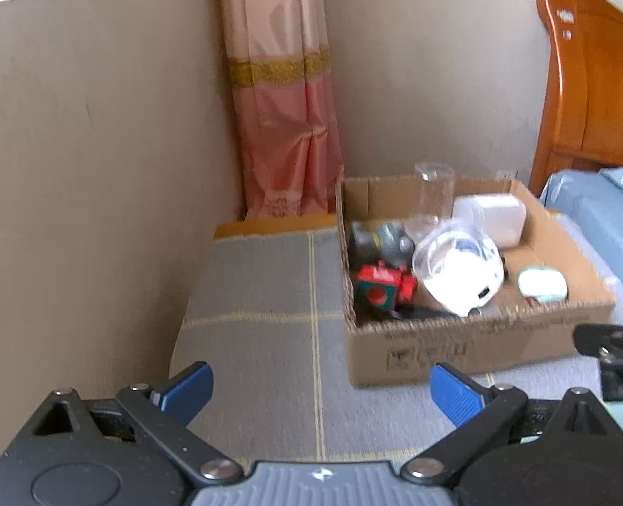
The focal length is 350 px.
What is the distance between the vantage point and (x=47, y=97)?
209mm

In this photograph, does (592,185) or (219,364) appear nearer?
(219,364)

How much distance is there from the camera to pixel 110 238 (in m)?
0.319

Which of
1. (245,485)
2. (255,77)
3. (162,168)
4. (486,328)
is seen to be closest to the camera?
(245,485)

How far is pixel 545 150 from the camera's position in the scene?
0.885 meters

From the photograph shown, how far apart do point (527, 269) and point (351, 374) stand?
221mm

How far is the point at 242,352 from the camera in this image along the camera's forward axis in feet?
1.020

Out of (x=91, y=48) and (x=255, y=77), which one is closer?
(x=91, y=48)

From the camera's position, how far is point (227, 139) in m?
0.743

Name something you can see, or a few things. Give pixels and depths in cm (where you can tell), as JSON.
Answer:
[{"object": "pale green oval case", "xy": [543, 285], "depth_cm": 29.9}, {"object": "beige wall", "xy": [67, 178], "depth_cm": 24.9}, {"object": "white plastic box", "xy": [495, 216], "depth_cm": 35.1}, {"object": "grey toy", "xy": [382, 242], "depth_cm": 35.4}, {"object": "tall clear cup", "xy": [435, 193]}, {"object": "open cardboard box", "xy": [467, 347], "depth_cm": 24.3}]

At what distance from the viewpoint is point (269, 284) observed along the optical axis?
0.382m

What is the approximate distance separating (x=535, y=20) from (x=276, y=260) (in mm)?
1140

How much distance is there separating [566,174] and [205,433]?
3.609ft

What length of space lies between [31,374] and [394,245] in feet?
1.142

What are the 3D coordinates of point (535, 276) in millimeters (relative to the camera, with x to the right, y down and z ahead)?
(231, 20, 308)

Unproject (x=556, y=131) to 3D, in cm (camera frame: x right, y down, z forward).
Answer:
(71.7, -38.0, 80.9)

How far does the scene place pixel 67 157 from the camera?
247 mm

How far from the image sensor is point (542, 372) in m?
0.261
